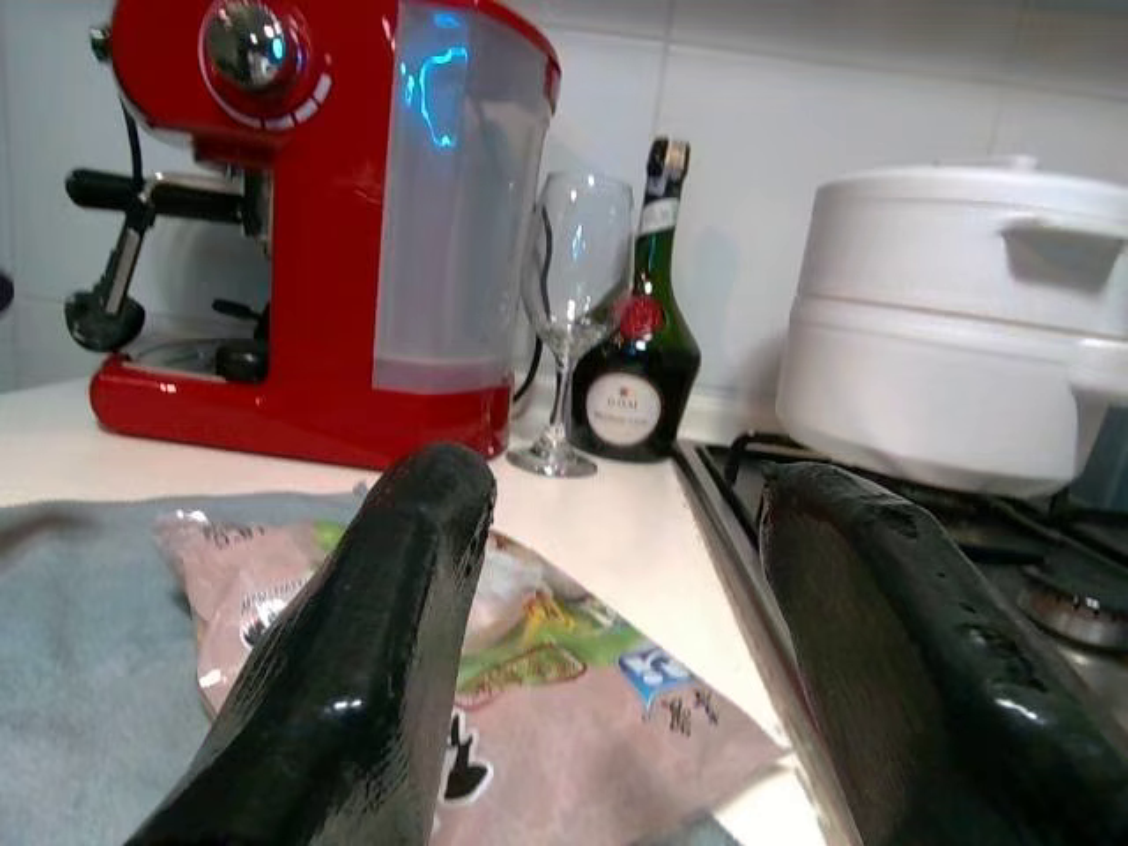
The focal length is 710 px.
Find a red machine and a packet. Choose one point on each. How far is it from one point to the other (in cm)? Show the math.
Red machine: at (378, 127), depth: about 41.2 cm
Packet: at (586, 739), depth: about 17.2 cm
Difference in the image plane: about 27.1 cm
Depth difference = 41.2 - 17.2 = 24.0 cm
Distance = sqrt(difference in the image plane^2 + depth difference^2) = sqrt(27.1^2 + 24.0^2) = 36.2 cm
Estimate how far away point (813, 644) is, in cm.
8.8
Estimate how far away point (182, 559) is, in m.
0.23
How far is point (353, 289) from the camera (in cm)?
43.2
